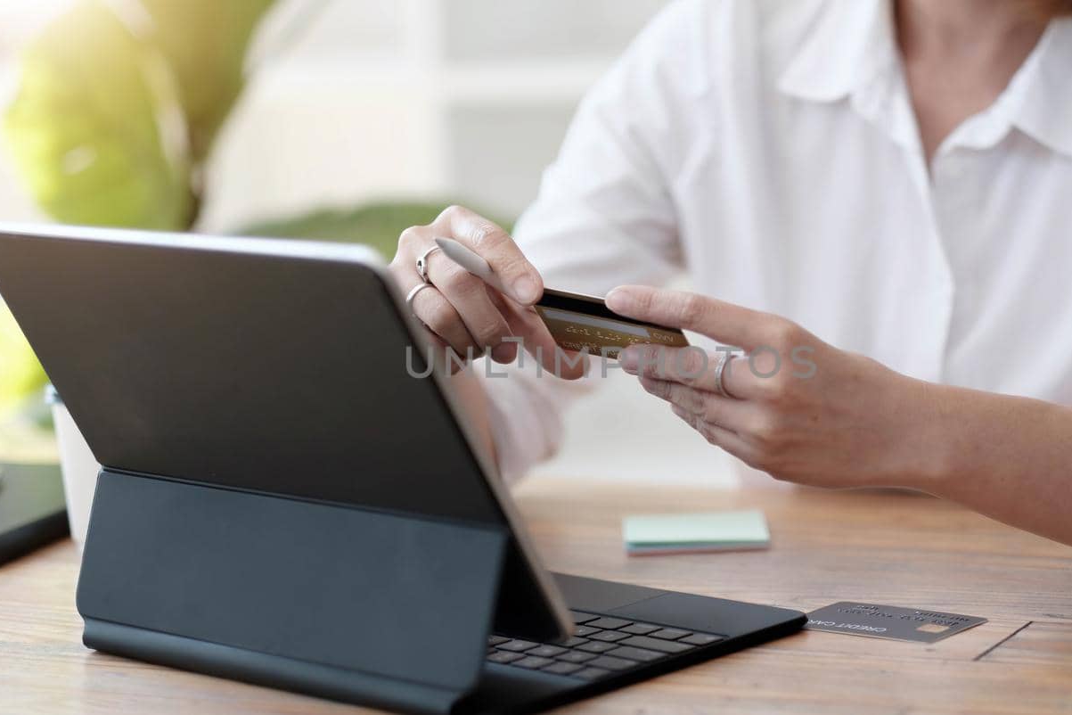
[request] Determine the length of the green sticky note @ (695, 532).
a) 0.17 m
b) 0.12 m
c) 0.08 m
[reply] c
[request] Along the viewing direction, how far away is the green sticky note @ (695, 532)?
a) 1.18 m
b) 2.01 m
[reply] a
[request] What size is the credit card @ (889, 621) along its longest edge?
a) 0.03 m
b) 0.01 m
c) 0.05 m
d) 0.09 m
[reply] d
